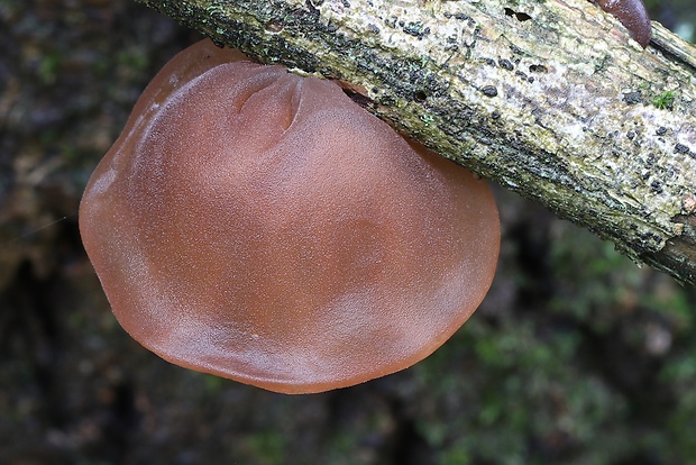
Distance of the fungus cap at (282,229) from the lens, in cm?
It's about 13.2 centimeters away.

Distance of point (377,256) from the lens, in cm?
It's about 13.6 centimeters away.

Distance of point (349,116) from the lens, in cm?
It's about 13.3 centimeters away.

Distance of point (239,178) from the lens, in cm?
It's about 13.2 centimeters away.

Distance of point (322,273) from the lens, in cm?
It's about 13.5 centimeters away.

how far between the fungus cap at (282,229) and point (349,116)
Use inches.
Roughly 0.7 inches.

